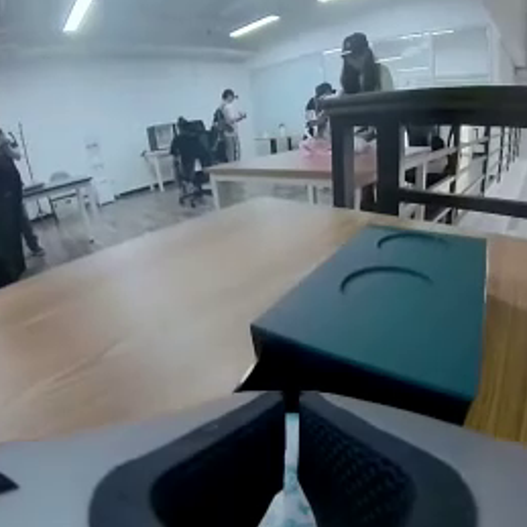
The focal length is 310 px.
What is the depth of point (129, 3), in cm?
440.2
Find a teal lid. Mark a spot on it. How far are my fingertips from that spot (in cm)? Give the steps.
Where the fingertips would meet: at (277, 390), depth ≈ 10.7 cm
Teal lid: at (391, 304), depth ≈ 23.2 cm
Ahead = object depth - fingertip depth = 23.2 - 10.7 = 12.5 cm
Right of the fingertips ≈ 8.1 cm
Down from the fingertips ≈ -0.7 cm
Distance = √(ahead² + right² + down²) = √(12.5² + 8.1² + (-0.7)²) = 14.9 cm
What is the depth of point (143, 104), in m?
5.649
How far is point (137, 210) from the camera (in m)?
4.806
